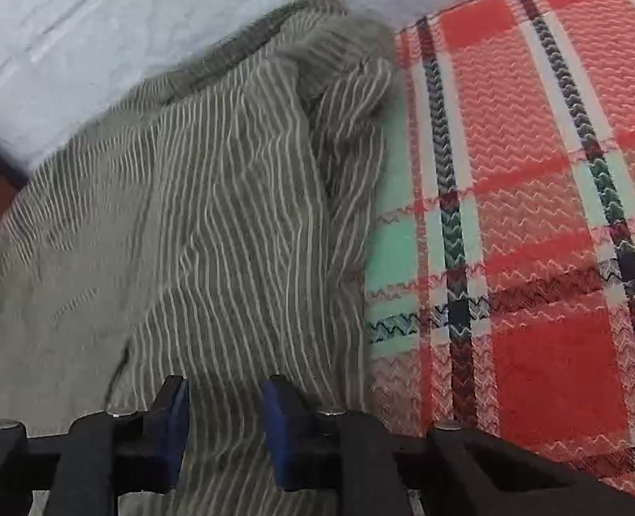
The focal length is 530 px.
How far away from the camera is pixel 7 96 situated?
34.7 centimetres

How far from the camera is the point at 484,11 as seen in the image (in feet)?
0.71

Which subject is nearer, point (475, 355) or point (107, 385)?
point (475, 355)

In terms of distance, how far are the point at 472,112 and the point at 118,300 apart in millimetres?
165

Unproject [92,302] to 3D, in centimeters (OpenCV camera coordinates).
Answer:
(-10.6, 2.1, 24.2)

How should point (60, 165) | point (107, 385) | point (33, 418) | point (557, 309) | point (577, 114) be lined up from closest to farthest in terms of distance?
point (557, 309), point (577, 114), point (107, 385), point (33, 418), point (60, 165)

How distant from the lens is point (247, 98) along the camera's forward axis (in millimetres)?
237

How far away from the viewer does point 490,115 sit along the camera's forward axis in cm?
18.1

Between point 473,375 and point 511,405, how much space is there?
1.4 cm

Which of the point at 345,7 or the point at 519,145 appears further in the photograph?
the point at 345,7

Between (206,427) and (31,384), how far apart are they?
15.4 cm

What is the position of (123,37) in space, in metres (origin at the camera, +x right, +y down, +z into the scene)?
(-0.118, -0.141, 0.308)

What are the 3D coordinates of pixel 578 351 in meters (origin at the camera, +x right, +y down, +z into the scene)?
(0.065, 0.023, 0.123)

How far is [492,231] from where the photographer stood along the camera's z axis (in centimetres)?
15.6

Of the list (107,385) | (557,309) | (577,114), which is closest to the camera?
(557,309)

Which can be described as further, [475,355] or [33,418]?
[33,418]

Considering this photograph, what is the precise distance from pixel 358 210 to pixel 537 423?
0.09 m

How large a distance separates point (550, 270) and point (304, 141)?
3.96 inches

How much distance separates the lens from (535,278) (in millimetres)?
140

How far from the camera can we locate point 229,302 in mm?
179

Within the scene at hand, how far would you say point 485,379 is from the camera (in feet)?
0.44

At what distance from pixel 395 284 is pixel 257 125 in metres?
0.10

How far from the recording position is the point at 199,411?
14.9 cm
